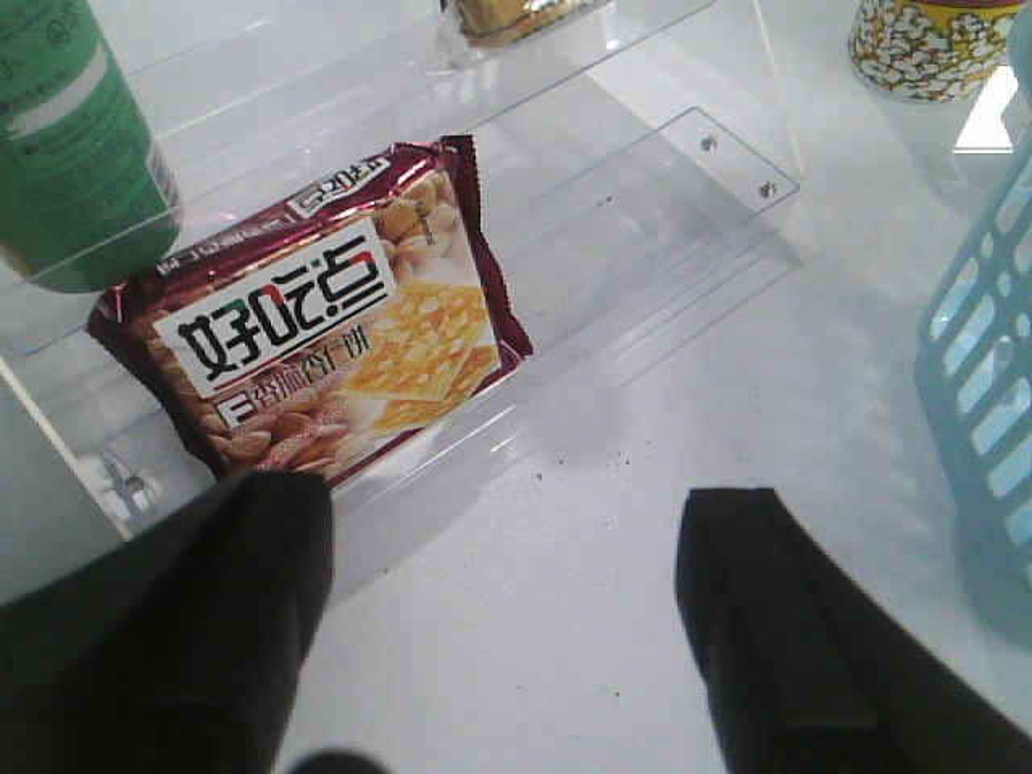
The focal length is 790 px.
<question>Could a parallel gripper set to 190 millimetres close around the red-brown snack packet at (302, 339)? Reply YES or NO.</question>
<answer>YES.</answer>
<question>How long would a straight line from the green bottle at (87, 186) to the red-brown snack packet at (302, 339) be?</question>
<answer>83 millimetres.</answer>
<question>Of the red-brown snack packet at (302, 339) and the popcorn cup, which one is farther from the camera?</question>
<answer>The popcorn cup.</answer>
